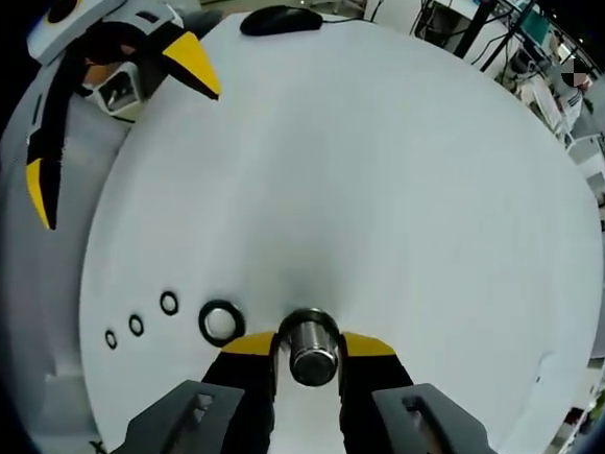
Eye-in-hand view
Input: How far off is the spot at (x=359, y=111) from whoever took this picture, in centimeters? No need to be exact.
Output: 17
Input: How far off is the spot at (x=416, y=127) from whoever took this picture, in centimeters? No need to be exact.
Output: 17
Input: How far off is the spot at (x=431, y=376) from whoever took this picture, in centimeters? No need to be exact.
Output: 12
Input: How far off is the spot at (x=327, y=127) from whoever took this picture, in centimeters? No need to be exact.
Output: 17
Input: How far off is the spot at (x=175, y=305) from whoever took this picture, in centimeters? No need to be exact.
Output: 13
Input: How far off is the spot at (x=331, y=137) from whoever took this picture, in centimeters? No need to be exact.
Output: 17
